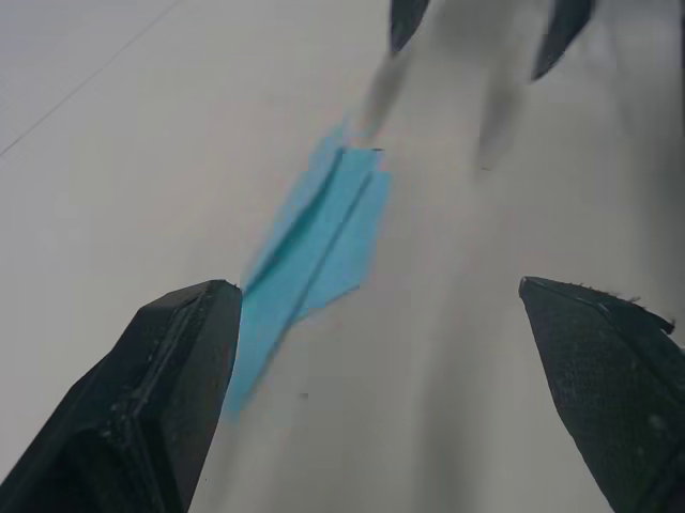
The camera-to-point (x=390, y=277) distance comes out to 19 cm.
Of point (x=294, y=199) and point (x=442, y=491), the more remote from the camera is point (x=294, y=199).
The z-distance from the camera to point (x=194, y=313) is 7 cm.
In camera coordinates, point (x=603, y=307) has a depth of 7 cm.
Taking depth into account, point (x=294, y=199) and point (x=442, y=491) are 14 cm apart.
